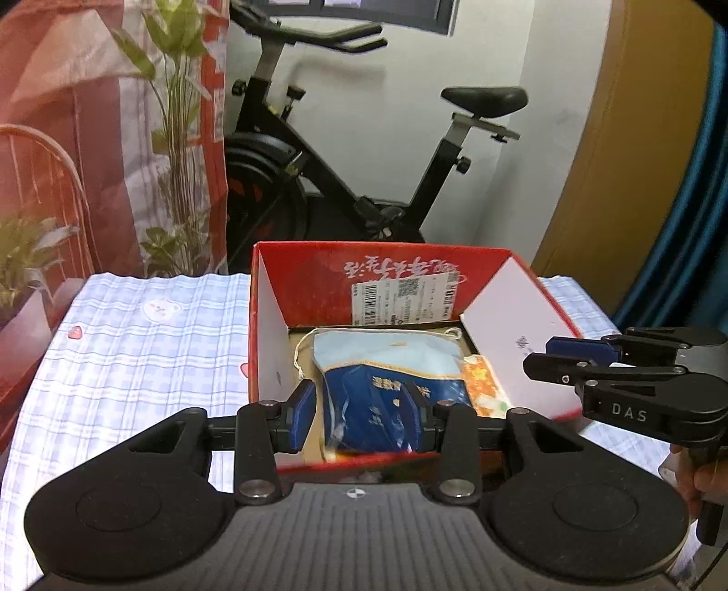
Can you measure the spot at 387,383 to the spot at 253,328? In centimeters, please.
12 cm
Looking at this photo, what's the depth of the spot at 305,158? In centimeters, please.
93 cm
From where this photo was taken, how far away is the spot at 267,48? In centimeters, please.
71 cm
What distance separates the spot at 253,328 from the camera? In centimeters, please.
24 cm
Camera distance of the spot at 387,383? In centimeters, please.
29 cm
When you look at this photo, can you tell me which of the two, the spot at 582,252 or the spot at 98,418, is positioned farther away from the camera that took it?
the spot at 582,252
